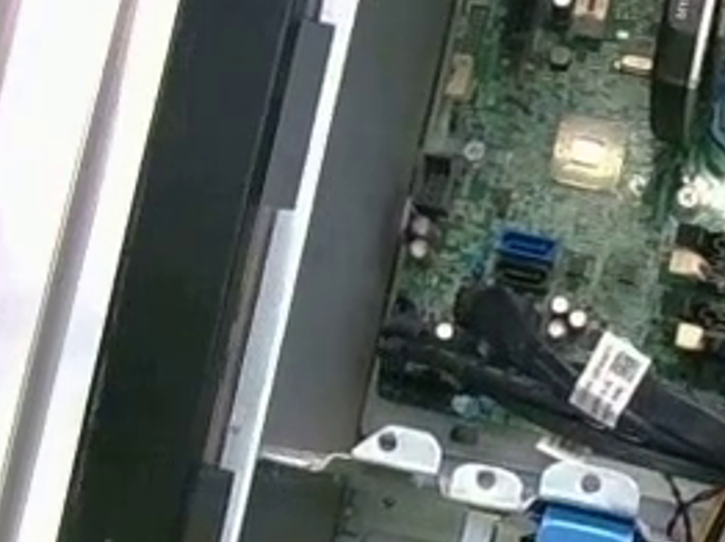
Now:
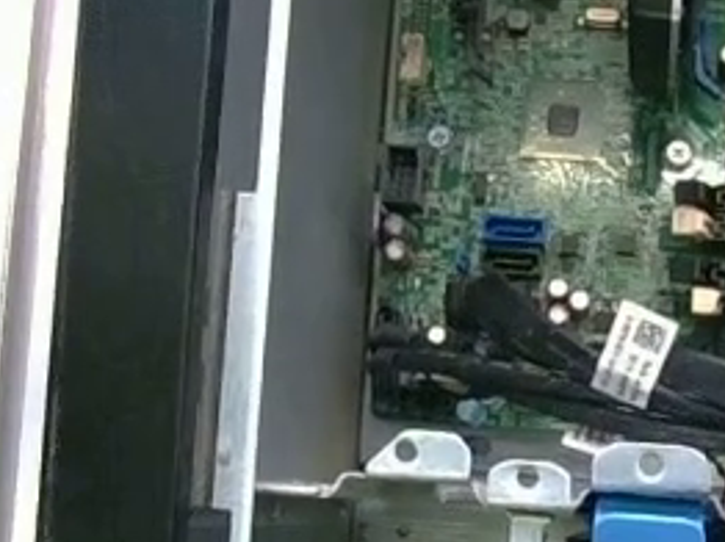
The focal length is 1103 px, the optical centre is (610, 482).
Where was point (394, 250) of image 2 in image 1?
[418, 248]
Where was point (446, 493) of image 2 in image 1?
[422, 481]
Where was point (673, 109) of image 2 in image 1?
[689, 156]
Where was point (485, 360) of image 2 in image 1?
[481, 363]
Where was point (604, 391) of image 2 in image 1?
[580, 408]
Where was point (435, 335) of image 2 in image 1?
[443, 332]
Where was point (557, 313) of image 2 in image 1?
[556, 328]
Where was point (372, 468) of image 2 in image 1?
[357, 453]
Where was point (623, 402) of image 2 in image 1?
[596, 419]
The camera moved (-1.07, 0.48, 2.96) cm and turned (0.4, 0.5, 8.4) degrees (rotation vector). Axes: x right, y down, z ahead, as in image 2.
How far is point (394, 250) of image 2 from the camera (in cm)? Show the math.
Same point in image 1: (418, 248)
Lens distortion: small
With the camera's turn undone = (418, 248) rotated by (-0.4, -0.5, -8.4) degrees = (377, 287)
Disparity in y = 287 - 250 = 37 px
Pixels from centre = 287 - 482 = -195 px
Depth = (focal length * move down - pixels from centre * move ahead) / disparity = (1103 * 0.48 - (-195) * 2.96) / 37 = (529.44 - (-577.2)) / 37 = 1106.64 / 37 = 29.9 cm
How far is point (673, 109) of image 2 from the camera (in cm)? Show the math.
Same point in image 1: (689, 156)
Lens distortion: small
With the camera's turn undone = (689, 156) rotated by (-0.4, -0.5, -8.4) degrees = (631, 157)
Disparity in y = 157 - 109 = 48 px
Pixels from centre = 157 - 482 = -325 px
Depth = (focal length * move down - pixels from centre * move ahead) / disparity = (1103 * 0.48 - (-325) * 2.96) / 48 = (529.44 - (-962)) / 48 = 1491.44 / 48 = 31.1 cm
